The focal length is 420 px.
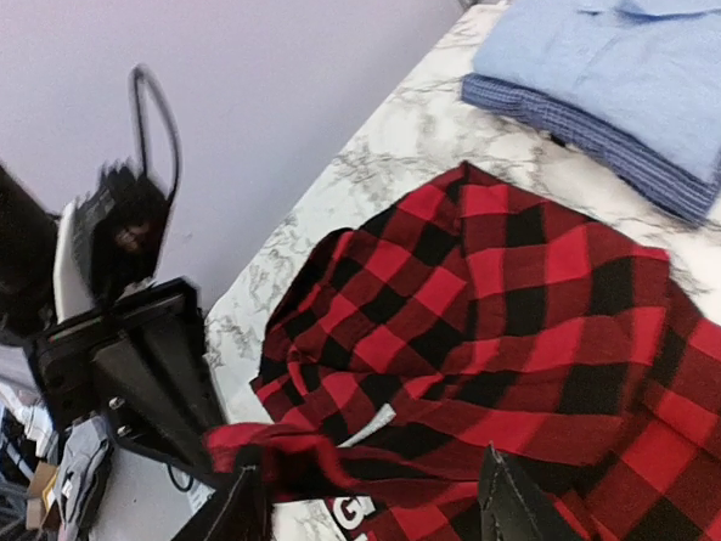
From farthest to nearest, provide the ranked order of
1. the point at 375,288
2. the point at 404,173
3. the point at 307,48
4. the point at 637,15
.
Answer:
the point at 307,48, the point at 404,173, the point at 375,288, the point at 637,15

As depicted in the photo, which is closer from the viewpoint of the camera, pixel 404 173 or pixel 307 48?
pixel 404 173

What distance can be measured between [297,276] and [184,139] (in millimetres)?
271

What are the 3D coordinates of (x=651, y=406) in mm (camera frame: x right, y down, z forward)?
(190, 88, 218)

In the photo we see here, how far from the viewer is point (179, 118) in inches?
20.80

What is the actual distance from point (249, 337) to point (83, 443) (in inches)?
21.10

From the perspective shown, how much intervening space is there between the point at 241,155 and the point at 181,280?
0.434 meters

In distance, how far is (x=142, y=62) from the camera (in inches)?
18.32

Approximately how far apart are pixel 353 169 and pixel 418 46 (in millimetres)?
288

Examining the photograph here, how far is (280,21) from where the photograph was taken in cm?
53.0

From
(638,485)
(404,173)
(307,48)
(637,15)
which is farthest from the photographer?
(307,48)

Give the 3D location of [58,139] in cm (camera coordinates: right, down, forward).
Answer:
(-41.0, -18.0, 45.0)

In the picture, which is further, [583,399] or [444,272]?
[444,272]

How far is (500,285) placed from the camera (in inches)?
12.76

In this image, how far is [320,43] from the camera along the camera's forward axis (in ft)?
1.887

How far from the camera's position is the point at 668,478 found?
0.193 metres

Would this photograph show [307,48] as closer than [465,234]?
No

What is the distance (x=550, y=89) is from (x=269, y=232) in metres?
0.498

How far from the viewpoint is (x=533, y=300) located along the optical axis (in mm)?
298

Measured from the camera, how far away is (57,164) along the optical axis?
0.463 metres

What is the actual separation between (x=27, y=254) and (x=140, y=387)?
10.9cm

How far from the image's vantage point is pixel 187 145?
552 mm

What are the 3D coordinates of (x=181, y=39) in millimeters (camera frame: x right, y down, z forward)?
(-243, -315, 477)
